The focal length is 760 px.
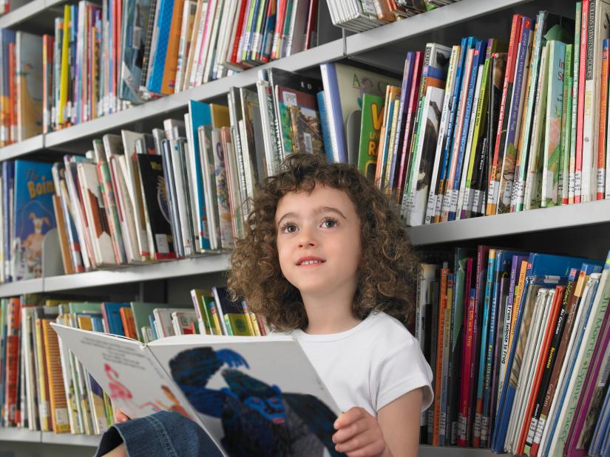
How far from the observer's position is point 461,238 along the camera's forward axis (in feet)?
3.74

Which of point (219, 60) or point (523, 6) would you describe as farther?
point (219, 60)

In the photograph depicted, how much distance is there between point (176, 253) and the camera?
1586 millimetres

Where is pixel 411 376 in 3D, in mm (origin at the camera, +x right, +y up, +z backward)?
(150, -209, -1066)

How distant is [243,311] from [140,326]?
0.34m

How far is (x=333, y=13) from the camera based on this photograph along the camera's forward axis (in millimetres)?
1253

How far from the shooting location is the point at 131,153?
164 cm

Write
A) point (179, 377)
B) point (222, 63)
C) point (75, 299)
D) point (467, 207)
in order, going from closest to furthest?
point (179, 377) < point (467, 207) < point (222, 63) < point (75, 299)

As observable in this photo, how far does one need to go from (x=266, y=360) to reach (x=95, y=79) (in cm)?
127

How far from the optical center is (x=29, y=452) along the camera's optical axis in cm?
237

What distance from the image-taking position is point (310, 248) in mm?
1151

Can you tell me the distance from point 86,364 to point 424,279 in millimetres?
540

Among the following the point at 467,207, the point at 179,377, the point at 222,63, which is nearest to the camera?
the point at 179,377

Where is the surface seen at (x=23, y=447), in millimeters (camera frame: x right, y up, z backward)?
(-884, -689, -2379)

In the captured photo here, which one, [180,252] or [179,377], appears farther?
[180,252]

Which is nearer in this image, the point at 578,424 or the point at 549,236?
the point at 578,424

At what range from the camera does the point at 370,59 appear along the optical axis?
4.40 feet

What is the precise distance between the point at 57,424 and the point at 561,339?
131 centimetres

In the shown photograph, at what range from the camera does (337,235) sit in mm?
1170

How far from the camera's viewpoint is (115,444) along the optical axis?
34.0 inches

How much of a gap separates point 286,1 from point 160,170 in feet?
1.51

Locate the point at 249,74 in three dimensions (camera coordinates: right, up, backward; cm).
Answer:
(-11, 30, -147)

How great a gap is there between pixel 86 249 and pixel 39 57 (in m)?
0.67
